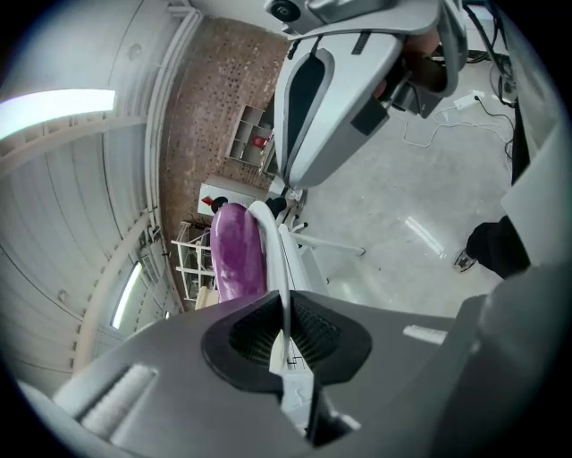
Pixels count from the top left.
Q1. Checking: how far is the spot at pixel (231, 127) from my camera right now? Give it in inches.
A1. It's roughly 71.2 in from the lens.

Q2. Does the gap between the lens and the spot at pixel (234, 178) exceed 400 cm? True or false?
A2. False

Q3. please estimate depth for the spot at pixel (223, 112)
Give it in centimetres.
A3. It's about 163.6 cm away.

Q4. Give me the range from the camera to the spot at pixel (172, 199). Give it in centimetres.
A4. Somewhere near 224.9 cm.

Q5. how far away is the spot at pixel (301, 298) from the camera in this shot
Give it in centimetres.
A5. Maybe 9.5 cm.

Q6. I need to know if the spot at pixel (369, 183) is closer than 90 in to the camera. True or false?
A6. True

